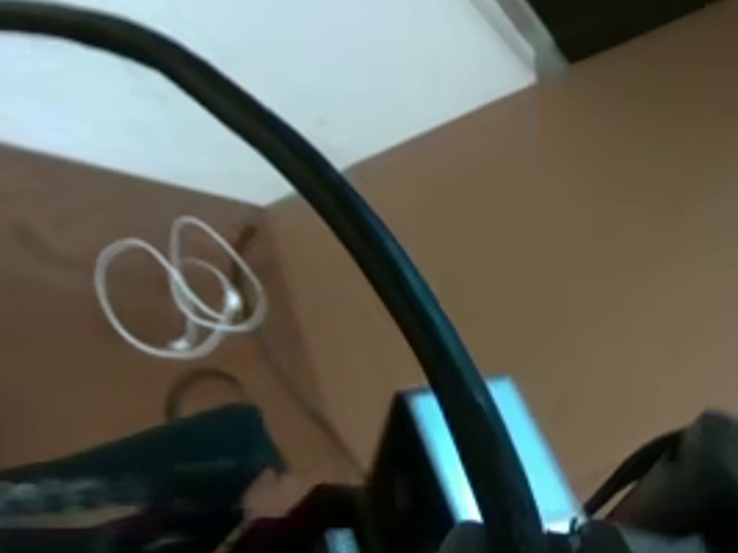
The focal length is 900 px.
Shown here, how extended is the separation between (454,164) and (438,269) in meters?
0.116

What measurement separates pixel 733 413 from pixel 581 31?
16.61 inches

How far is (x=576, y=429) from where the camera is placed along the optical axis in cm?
92.2

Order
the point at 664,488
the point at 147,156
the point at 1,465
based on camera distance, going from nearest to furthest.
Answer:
the point at 664,488, the point at 1,465, the point at 147,156

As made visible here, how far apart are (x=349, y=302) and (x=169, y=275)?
0.229 m

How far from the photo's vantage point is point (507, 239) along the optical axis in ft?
3.139

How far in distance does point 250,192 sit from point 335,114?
181mm

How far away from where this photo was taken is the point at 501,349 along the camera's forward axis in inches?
37.69

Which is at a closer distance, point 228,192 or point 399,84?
point 399,84

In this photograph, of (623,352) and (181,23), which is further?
(623,352)

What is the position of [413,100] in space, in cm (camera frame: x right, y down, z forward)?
(4.7, -17.8, 91.6)

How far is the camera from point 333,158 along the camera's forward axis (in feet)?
3.310

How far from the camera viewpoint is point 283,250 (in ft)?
3.493

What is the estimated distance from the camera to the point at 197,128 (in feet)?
2.739

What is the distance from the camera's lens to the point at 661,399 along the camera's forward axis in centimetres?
89.1

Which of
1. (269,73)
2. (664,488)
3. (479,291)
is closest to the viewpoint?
(664,488)

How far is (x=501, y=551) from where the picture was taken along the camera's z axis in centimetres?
8.3

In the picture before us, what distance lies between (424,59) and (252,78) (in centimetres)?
16.0

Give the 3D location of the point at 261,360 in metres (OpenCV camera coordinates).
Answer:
(-0.104, 0.085, 0.949)

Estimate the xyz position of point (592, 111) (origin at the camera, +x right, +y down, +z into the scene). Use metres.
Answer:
(0.237, -0.175, 0.925)

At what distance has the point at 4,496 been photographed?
0.195m

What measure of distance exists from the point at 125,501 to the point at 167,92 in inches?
22.95

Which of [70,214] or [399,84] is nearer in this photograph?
[70,214]
